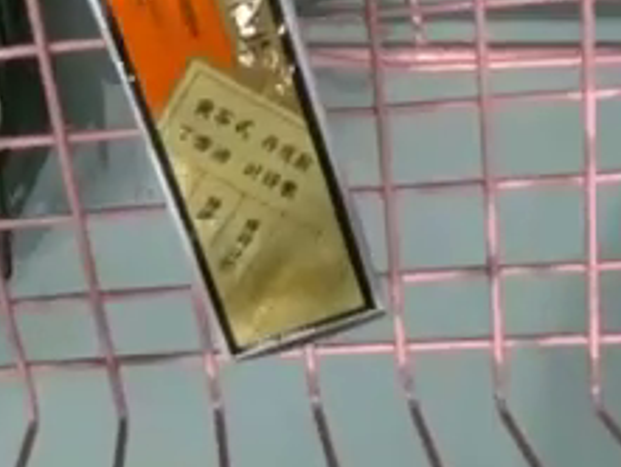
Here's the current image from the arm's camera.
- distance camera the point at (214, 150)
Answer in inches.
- About 6.9 in
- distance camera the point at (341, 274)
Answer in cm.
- About 19.0 cm
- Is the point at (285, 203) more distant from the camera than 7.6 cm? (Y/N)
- Y
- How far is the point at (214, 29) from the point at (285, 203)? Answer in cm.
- About 3.6 cm
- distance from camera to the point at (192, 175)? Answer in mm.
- About 175 mm
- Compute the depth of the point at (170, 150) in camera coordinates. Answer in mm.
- About 173 mm
